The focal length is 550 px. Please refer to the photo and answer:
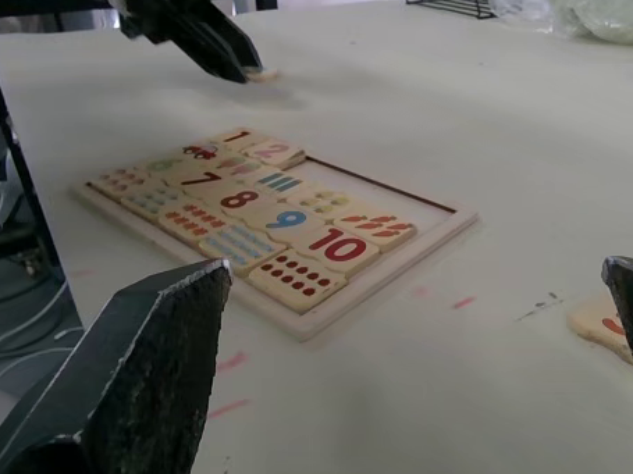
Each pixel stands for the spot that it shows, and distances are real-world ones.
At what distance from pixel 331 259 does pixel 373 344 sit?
0.05m

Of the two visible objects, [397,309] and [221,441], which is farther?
[397,309]

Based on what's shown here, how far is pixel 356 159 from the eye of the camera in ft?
1.17

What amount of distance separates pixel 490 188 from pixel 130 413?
28.1cm

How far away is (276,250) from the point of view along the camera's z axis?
0.26m

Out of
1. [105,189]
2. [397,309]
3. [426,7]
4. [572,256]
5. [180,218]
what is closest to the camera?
[397,309]

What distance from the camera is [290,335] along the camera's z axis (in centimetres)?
21.5

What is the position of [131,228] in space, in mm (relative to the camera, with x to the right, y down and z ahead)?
(-95, -4, 290)

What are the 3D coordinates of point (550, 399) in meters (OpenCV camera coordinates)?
(0.079, 0.055, 0.177)

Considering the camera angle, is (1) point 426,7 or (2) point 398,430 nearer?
(2) point 398,430

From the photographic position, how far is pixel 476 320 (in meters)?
0.21

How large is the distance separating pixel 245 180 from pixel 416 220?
0.346ft

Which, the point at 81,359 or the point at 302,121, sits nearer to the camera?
the point at 81,359

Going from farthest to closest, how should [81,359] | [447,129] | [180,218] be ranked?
[447,129] → [180,218] → [81,359]

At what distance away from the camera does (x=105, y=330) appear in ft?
0.23

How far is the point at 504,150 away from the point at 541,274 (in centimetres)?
14.4

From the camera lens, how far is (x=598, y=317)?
0.21 m

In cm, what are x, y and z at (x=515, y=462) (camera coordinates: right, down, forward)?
(5.9, 6.8, 15.7)

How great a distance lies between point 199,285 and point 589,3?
27.01 inches

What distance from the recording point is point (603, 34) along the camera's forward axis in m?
0.61

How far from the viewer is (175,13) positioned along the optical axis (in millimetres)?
418

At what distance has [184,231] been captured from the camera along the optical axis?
277 millimetres

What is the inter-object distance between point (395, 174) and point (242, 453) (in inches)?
8.28
